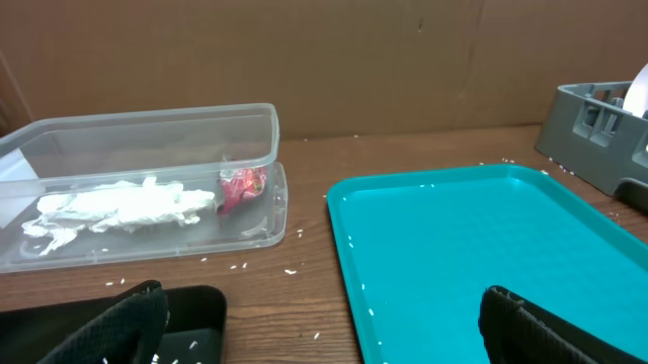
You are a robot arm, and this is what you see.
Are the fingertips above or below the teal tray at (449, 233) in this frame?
below
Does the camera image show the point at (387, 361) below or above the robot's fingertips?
below
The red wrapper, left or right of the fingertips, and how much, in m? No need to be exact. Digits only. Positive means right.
-0.08
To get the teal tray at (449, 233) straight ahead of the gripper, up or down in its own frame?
down
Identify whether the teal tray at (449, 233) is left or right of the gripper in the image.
right
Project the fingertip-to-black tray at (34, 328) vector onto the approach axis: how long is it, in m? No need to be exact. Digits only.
0.10
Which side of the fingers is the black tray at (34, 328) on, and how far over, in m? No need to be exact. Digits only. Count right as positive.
-0.22
